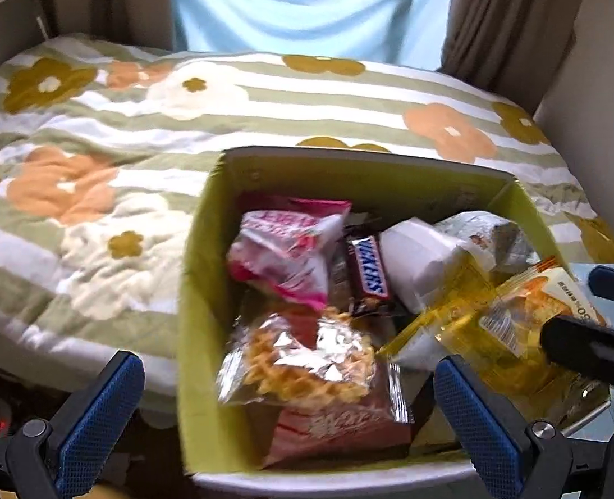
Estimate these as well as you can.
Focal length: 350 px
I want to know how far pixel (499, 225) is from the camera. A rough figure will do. 28 centimeters
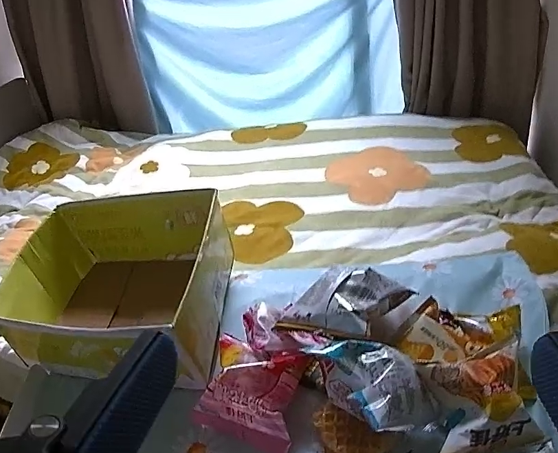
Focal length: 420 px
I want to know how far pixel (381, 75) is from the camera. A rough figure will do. 160 centimeters
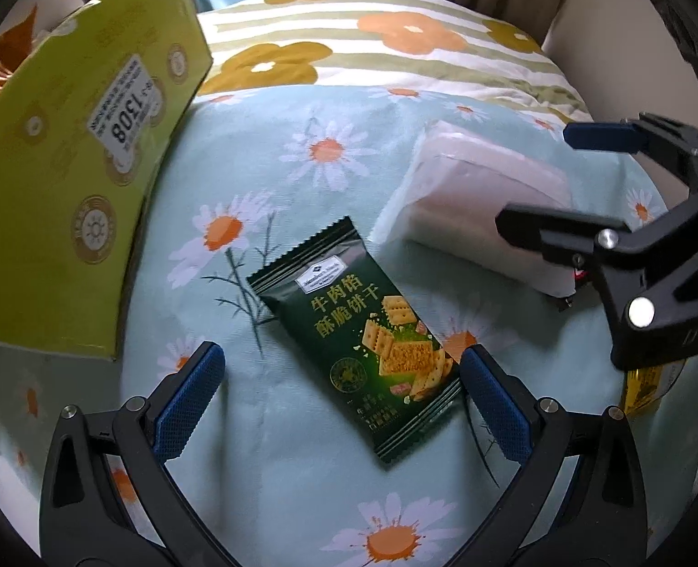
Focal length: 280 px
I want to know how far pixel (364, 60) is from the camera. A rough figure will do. 47 centimeters
